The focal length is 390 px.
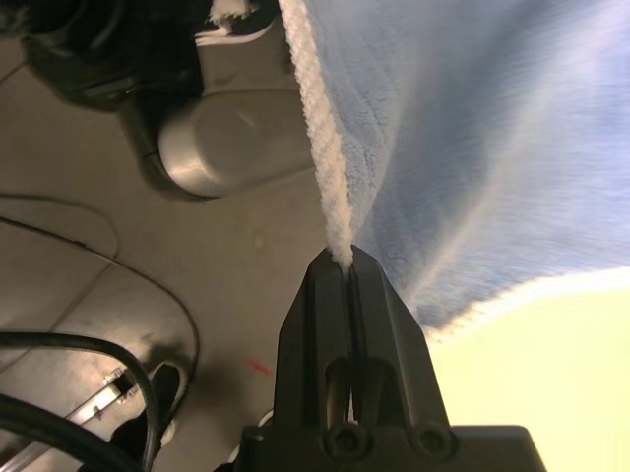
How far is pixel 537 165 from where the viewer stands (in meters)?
0.185

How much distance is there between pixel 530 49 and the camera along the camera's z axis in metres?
0.175

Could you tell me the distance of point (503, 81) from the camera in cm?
17.9

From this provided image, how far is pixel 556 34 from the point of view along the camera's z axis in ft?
0.572

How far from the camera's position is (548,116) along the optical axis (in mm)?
180

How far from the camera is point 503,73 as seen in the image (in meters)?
0.178

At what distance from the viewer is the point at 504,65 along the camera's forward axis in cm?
17.8

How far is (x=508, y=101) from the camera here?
0.179 m
